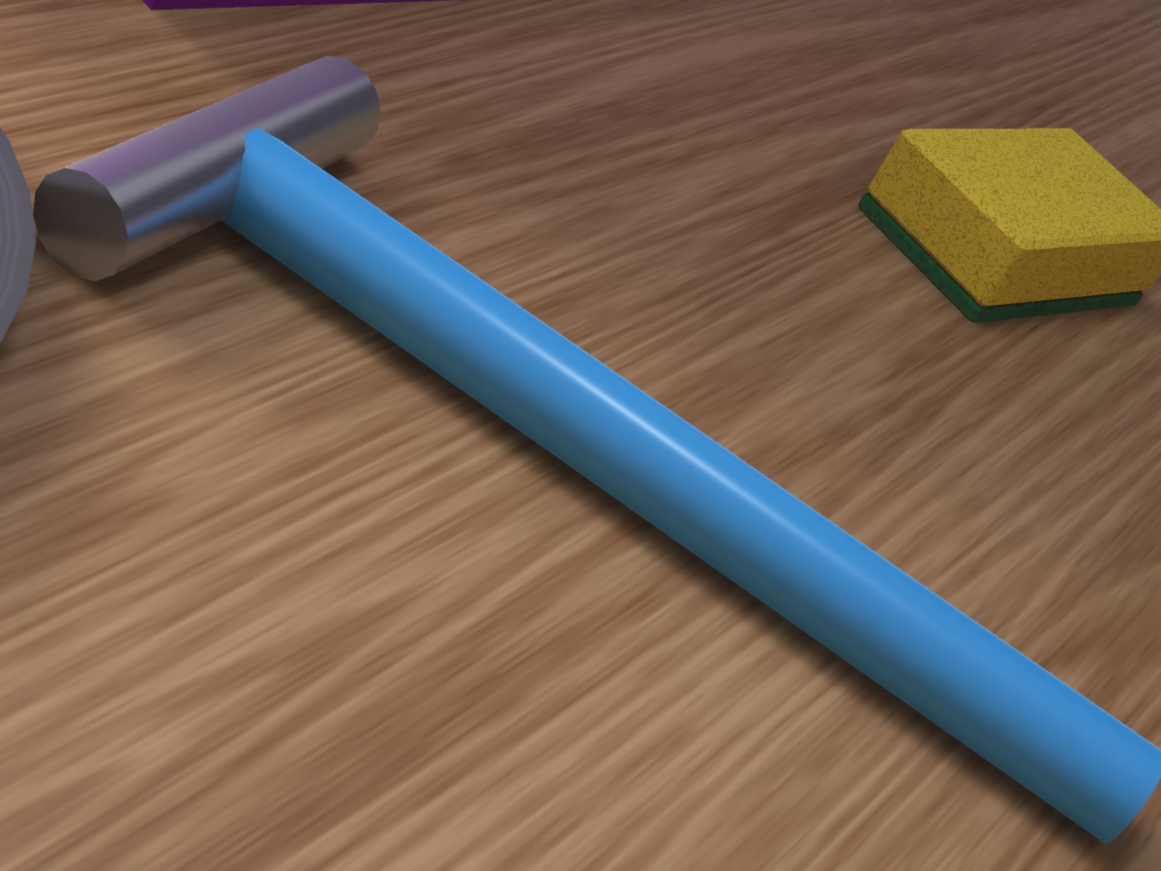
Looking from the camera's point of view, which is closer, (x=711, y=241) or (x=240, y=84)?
(x=240, y=84)

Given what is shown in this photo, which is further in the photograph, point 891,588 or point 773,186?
point 773,186

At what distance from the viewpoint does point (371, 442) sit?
45.8 cm

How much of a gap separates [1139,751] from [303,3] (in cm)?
33.3

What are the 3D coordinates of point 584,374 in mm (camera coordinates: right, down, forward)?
(1, -15, 469)

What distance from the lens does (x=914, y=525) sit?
1.724 feet

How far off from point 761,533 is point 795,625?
2.8 centimetres

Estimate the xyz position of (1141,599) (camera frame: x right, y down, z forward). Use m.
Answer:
(0.154, 0.045, 0.544)

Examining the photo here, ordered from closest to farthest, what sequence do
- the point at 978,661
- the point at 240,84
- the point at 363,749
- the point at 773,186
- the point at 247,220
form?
the point at 363,749
the point at 978,661
the point at 247,220
the point at 240,84
the point at 773,186

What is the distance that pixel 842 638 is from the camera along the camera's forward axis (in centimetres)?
45.6

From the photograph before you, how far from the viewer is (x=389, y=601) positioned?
1.376ft

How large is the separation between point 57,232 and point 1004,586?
25.6 cm

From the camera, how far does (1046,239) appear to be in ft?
2.03

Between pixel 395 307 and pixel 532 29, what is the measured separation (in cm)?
21.3

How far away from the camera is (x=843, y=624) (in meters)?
0.45

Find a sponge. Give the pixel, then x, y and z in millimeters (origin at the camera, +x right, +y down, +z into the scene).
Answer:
(1016, 221), at (136, -67, 620)

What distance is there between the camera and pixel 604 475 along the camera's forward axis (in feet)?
1.53

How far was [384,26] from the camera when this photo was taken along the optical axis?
2.023 ft
